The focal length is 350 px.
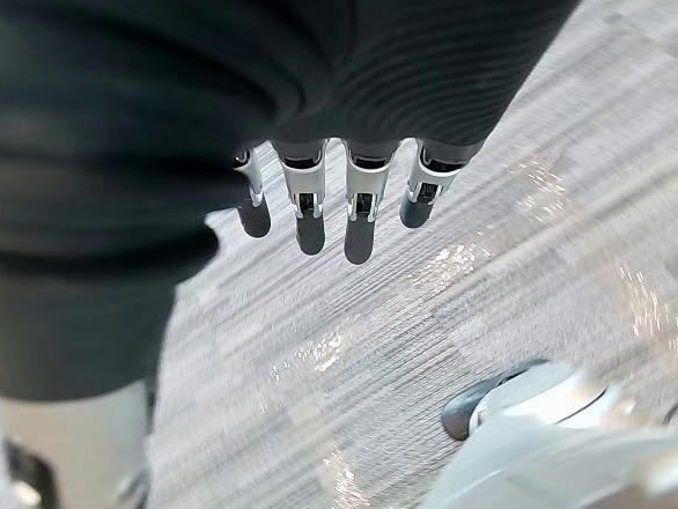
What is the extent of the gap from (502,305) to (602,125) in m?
0.320

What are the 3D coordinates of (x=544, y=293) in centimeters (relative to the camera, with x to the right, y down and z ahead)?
(30.2, 5.8, 51.7)

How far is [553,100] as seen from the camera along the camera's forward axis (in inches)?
22.75

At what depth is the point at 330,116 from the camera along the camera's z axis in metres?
0.072

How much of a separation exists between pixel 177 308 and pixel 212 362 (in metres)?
0.144

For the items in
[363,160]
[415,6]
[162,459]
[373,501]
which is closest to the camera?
[415,6]

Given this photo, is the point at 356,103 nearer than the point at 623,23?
Yes

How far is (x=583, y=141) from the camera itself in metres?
0.549

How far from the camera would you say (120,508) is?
0.076 meters

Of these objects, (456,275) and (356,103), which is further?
(456,275)

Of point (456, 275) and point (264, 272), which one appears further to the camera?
point (264, 272)

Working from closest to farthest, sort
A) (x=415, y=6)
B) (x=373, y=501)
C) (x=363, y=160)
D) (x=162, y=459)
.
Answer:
(x=415, y=6), (x=363, y=160), (x=373, y=501), (x=162, y=459)

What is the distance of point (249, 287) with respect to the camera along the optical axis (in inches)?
26.55

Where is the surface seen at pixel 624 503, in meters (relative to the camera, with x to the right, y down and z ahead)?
(0.147, 0.129, 0.175)

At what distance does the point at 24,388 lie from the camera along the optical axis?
48 millimetres

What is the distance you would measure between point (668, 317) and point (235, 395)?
67.8 cm

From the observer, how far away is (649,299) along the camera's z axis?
1.572ft

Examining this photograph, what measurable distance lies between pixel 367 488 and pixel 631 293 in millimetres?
478

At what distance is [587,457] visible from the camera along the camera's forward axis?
0.687ft

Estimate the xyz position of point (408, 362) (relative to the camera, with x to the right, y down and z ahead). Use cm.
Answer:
(11.2, 17.3, 55.4)

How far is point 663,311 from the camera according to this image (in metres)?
0.471

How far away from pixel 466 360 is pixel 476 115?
20.27 inches

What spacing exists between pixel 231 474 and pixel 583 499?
0.591 metres
